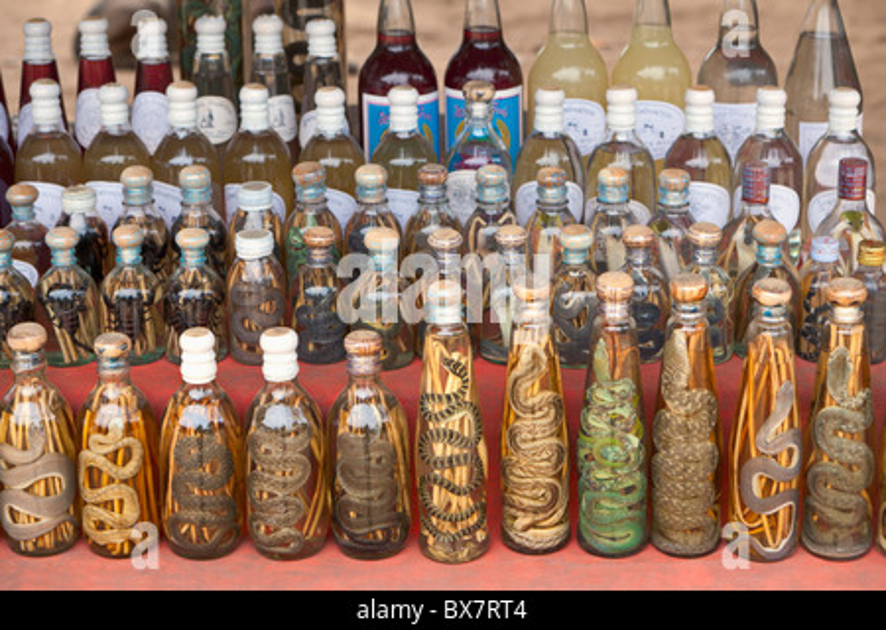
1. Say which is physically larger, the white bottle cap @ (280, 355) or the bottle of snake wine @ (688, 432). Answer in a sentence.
The bottle of snake wine is bigger.
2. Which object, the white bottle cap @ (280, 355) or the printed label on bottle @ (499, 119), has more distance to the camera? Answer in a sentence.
That's the printed label on bottle.
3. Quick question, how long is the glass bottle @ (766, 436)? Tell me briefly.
around 0.22 meters
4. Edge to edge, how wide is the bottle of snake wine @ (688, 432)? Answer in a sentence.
My estimate is 0.05 meters.
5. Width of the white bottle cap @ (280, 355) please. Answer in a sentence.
I'd say 0.03 meters.
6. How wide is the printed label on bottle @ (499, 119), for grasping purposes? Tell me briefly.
0.07 meters, roughly.
